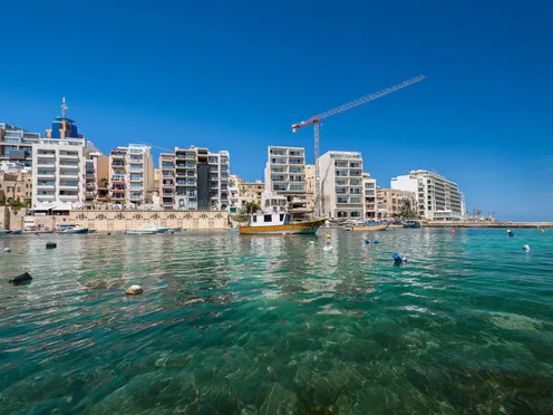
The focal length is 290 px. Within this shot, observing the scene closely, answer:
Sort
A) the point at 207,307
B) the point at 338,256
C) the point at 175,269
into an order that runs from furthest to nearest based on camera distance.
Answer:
1. the point at 338,256
2. the point at 175,269
3. the point at 207,307

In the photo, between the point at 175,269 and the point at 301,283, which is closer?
the point at 301,283

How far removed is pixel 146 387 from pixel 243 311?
3825 millimetres

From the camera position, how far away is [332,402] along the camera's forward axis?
3989mm

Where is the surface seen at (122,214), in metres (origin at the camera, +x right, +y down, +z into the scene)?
(-37.11, 2.02, 71.81)

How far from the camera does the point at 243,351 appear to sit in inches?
221

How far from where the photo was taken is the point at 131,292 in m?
10.2

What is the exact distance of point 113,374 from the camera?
489 centimetres

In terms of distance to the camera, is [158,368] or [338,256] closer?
[158,368]

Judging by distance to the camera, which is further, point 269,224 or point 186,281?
point 269,224

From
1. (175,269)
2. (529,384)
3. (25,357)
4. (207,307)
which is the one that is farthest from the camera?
(175,269)

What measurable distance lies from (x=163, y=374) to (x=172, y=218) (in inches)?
2917

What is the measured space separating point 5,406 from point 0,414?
0.19m

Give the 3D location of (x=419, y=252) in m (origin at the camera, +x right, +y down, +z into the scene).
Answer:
(11.30, 3.62, 22.11)

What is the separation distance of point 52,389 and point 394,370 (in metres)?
5.36

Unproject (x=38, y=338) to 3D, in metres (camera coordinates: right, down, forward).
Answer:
(-5.13, 2.86, 6.45)

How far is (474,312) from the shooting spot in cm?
745

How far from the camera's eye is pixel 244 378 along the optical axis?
4640 mm

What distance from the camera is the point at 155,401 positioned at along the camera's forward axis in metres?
4.13

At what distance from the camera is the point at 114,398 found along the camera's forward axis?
419cm

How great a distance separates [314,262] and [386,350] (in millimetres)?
11791

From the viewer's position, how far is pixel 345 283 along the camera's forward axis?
37.2 feet

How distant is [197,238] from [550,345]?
41492mm
